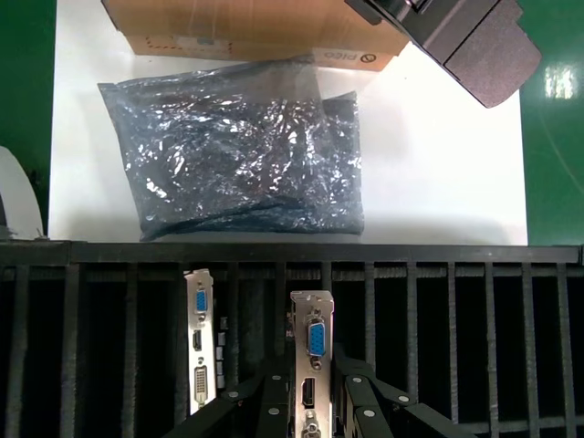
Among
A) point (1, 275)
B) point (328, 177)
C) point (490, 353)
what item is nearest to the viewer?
point (1, 275)

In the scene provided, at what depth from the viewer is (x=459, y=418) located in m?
0.324

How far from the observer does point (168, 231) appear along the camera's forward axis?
1.210ft

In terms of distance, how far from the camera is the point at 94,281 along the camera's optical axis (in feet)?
0.926

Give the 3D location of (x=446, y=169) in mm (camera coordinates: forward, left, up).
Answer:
(473, -203, 69)

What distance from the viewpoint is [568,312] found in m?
0.324

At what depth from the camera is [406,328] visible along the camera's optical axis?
31.9 centimetres

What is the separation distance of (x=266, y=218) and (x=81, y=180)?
0.699 feet

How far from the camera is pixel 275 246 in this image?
0.940 ft

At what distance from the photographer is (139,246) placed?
10.68 inches

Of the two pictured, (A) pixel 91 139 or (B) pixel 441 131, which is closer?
(A) pixel 91 139

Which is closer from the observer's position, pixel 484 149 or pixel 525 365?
pixel 525 365

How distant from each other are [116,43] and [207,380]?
0.383 meters

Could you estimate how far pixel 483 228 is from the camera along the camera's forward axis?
477 millimetres

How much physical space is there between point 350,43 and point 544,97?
1286 millimetres

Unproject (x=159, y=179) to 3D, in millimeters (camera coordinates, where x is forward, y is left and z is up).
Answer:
(362, 136, 43)

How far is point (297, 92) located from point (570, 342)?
0.375 meters
